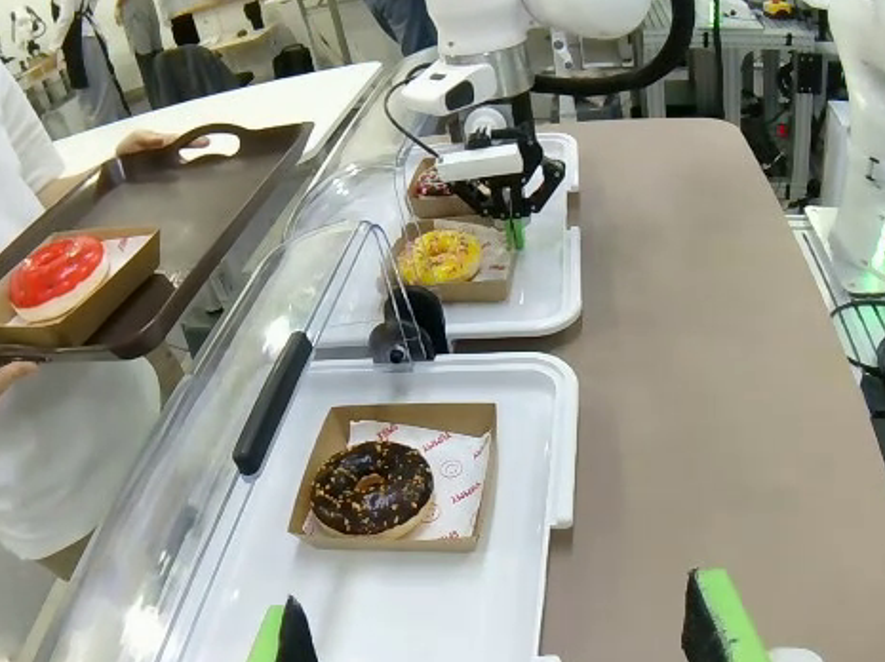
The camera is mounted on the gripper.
The estimated width of the chocolate donut seen at (372,491) is 9.0 centimetres.
